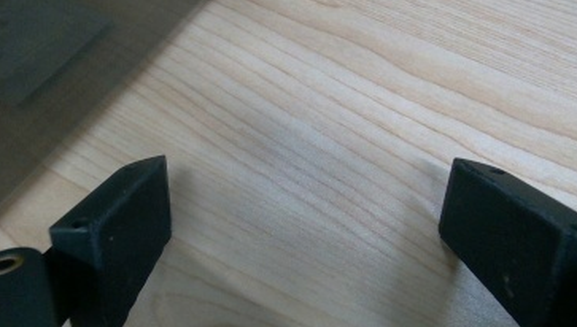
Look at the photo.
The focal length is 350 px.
Q1. distance camera the surface at (x=223, y=99)
A) 23.5 centimetres
B) 6.3 centimetres
C) 12.2 centimetres
A1. C) 12.2 centimetres

Q2. What is the Euclidean distance between the surface at (x=503, y=57) and the surface at (x=425, y=165)?
A) 6.1 centimetres
B) 9.0 centimetres
A2. A) 6.1 centimetres

Q3. More than 20 centimetres between the camera and the surface at (x=380, y=92)?
A) No
B) Yes
A3. A) No

Q4. How far off is the surface at (x=27, y=57) from whoever took this picture?
A) 12.8 centimetres
B) 22.2 centimetres
A4. A) 12.8 centimetres

Q5. Give me the range from the camera to the surface at (x=304, y=113).
A) 28.3 centimetres
B) 12.0 centimetres
C) 18.5 centimetres
D) 7.8 centimetres
A5. B) 12.0 centimetres

